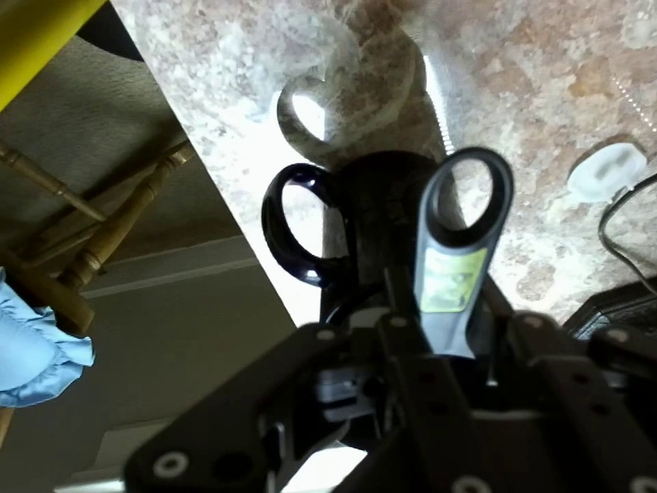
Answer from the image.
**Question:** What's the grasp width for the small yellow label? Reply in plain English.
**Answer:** In reality, the small yellow label is 1.5 cm wide.

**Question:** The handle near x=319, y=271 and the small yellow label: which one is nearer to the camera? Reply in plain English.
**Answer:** Comparing the handle near x=319, y=271 and the small yellow label, the smaller distance from the camera belongs to the small yellow label.

